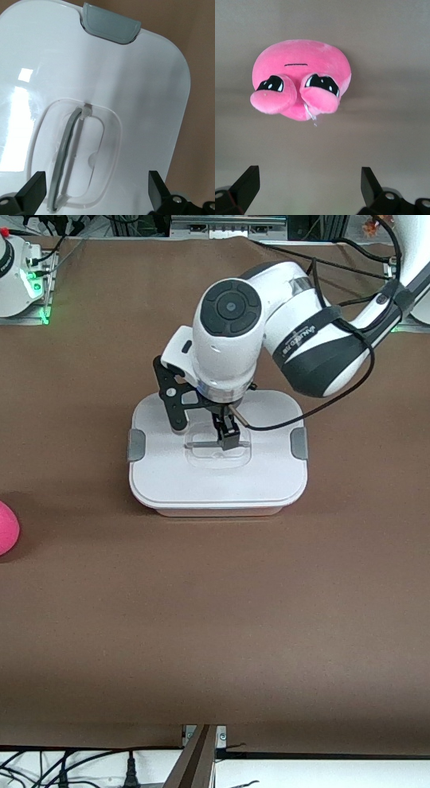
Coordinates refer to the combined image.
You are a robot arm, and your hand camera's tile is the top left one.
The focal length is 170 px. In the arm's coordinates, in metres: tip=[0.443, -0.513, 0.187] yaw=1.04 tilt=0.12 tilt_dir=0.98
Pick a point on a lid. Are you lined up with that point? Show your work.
Lid: at (143, 89)
Going straight down, the gripper lands at: (94, 150)
Offset right in the picture ≈ 0.068 m
Offset up in the picture ≈ 0.082 m
Picture right, in the arm's axes = (cos(yaw), sin(yaw)) = (cos(1.04), sin(1.04)) = (0.506, 0.862)
Picture up, in the arm's axes = (-sin(yaw), cos(yaw)) = (-0.862, 0.506)
Move = offset right × picture right + offset up × picture up = 0.068 × (0.506, 0.862) + 0.082 × (-0.862, 0.506) = (-0.036, 0.100) m
Target = tip + move = (0.443, -0.513) + (-0.036, 0.100) = (0.407, -0.413) m
Length of the move = √((-0.036)² + 0.100²) = 0.106 m
Lined up (within 0.02 m)? 0.106 ≥ 0.02, so no
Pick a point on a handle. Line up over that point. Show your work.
Handle: at (64, 156)
Going straight down, the gripper lands at: (94, 150)
Offset right in the picture ≈ -0.037 m
Offset up in the picture ≈ 0.004 m
Picture right, in the arm's axes = (cos(yaw), sin(yaw)) = (cos(1.04), sin(1.04)) = (0.506, 0.862)
Picture up, in the arm's axes = (-sin(yaw), cos(yaw)) = (-0.862, 0.506)
Move = offset right × picture right + offset up × picture up = -0.037 × (0.506, 0.862) + 0.004 × (-0.862, 0.506) = (-0.022, -0.030) m
Target = tip + move = (0.443, -0.513) + (-0.022, -0.030) = (0.421, -0.543) m
Length of the move = √((-0.022)² + (-0.030)²) = 0.037 m
Already lined up (within 0.02 m)? 0.037 ≥ 0.02, so no
